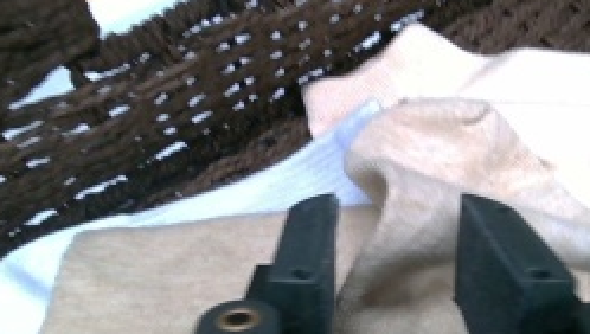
Relative to the camera, the spot at pixel [268, 152] sits at a depth of 0.204 m.
The vector from the spot at pixel [550, 207] to the spot at pixel [79, 273] has a length of 0.124 m.
The spot at pixel [385, 114] is more remote from the camera than the spot at pixel [79, 273] by 0.028 m.
Seen from the camera, the spot at pixel [245, 316] lies at a depth of 0.071 m.
From the viewpoint of this photo, the spot at pixel [550, 207] is 0.136 m away.
The straight-line distance between the spot at pixel [268, 152] and the spot at pixel [110, 212] is 0.063 m.
